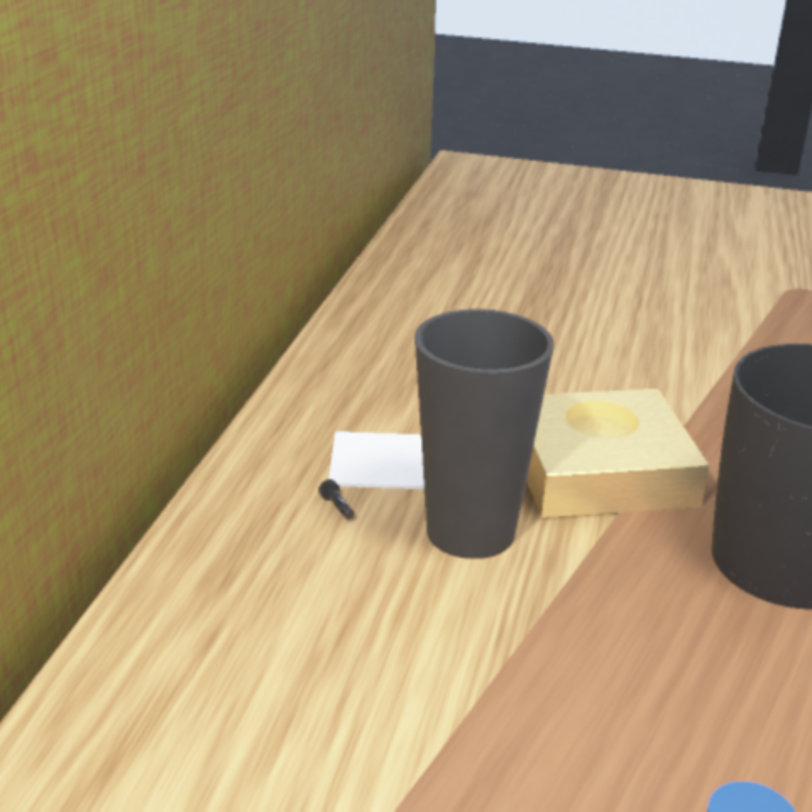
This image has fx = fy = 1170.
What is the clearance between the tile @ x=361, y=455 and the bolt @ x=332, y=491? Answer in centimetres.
0.8
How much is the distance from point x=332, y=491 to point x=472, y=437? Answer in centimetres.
11.0
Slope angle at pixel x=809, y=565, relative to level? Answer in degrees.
85
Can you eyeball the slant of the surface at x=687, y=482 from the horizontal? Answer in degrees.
90
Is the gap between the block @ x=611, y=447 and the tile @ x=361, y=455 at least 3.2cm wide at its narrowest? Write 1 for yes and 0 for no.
1
